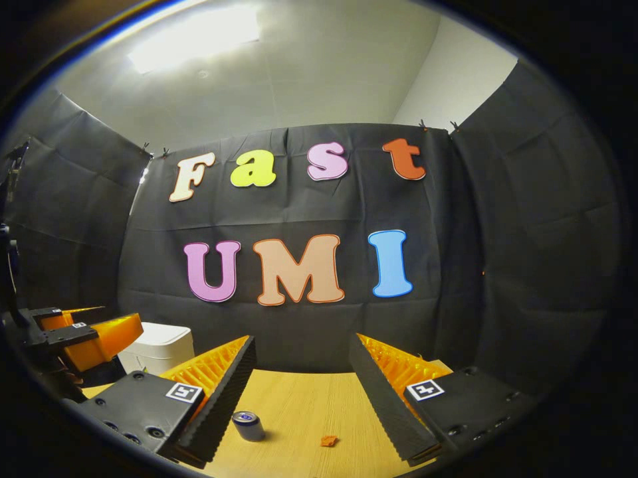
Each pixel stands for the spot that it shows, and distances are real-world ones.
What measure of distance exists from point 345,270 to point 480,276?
0.64 metres

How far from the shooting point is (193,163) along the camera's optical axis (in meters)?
1.08

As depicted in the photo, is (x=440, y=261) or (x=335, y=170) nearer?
(x=440, y=261)

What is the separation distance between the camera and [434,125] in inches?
53.89

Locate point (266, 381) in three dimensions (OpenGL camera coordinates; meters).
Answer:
(-0.194, -0.627, -0.661)

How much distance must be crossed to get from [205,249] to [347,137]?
37.31 inches

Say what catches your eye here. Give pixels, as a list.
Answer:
- can (247, 425)
- bin (163, 344)
- dark stand (4, 232)
- small orange crumpled paper (330, 441)

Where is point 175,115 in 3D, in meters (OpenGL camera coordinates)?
(-1.472, 1.603, -1.610)

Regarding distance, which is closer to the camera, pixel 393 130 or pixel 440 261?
pixel 440 261

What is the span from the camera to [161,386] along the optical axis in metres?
0.05

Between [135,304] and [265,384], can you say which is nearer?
[265,384]

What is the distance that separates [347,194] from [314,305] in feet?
1.77

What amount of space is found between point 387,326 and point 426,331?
0.18 m

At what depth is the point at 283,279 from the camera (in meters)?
0.84

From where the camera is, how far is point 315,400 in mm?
527

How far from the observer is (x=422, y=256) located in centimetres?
82.3

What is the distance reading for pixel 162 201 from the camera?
1.00 meters

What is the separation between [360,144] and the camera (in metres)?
1.02
